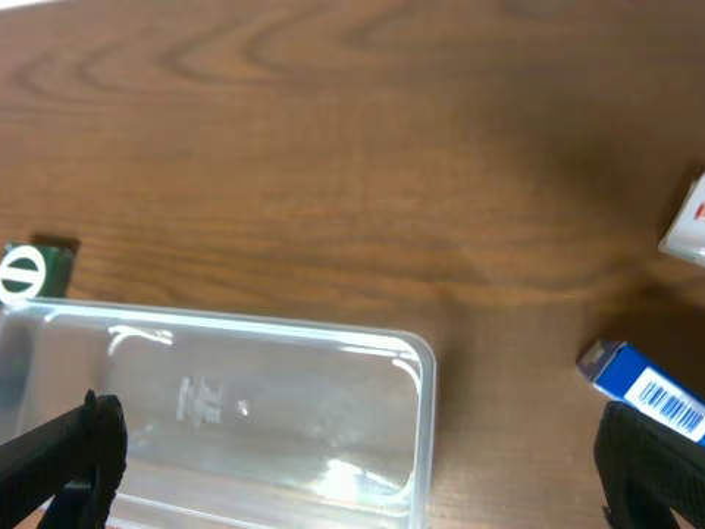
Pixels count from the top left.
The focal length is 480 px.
How far is the container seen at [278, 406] in front of your fingers, counting only the gripper's forward direction (inches)?
roughly 8.8 inches
Depth estimate for the blue box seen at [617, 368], please. Give it in inches.
roughly 9.2 inches
The container, left of the hand or right of it?
left
How far left/right must the TCP travel to sit in line with the blue box (inches)?
right by 5.0 inches
